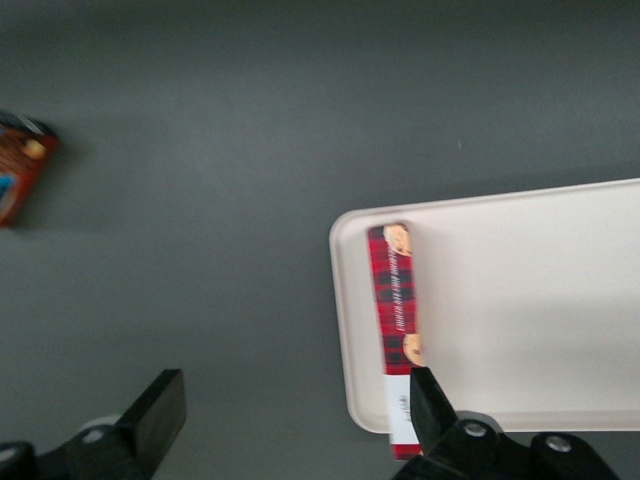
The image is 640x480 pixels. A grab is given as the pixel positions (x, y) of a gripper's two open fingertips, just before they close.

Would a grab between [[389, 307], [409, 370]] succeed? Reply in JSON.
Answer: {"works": false, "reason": "finger_hits_object"}

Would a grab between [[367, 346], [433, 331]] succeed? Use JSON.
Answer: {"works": true}

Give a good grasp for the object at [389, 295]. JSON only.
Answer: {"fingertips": [[372, 339], [429, 334]]}

